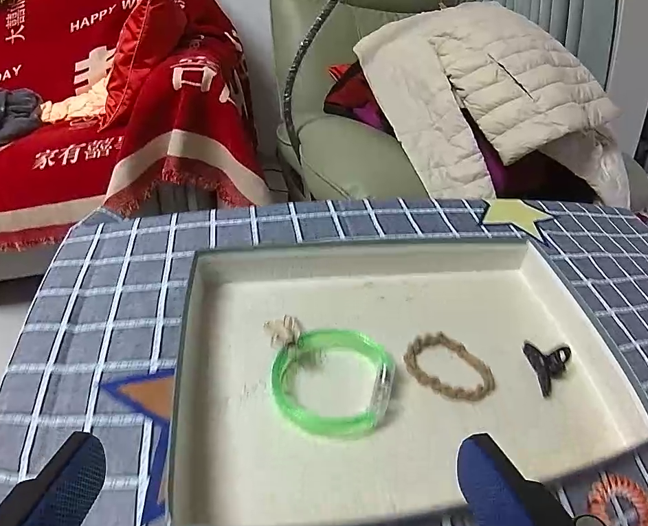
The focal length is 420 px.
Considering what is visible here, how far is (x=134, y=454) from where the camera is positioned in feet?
0.68

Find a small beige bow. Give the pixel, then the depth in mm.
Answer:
(284,330), 293 mm

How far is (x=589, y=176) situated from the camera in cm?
72.4

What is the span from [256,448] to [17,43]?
1.63 meters

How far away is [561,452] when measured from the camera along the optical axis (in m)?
0.22

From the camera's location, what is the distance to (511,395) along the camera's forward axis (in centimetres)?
25.5

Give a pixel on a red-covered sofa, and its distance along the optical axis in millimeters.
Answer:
(1, 119), 945 millimeters

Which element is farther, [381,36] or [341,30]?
[341,30]

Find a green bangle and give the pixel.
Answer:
(332, 382)

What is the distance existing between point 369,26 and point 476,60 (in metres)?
0.59

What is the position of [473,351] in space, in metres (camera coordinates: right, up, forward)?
(0.109, -0.061, 0.287)

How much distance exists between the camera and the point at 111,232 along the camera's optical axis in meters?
0.39

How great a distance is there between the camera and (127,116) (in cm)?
93.6

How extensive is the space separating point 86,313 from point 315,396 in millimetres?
194

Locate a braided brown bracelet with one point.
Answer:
[448, 367]

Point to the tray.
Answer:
[345,504]

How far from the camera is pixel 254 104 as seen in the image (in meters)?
1.59

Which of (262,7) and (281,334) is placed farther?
(262,7)

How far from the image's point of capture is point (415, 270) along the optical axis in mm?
354

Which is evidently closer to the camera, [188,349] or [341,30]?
[188,349]

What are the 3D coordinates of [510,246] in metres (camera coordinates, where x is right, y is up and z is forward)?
(0.169, 0.018, 0.358)

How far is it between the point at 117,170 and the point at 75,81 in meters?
0.70
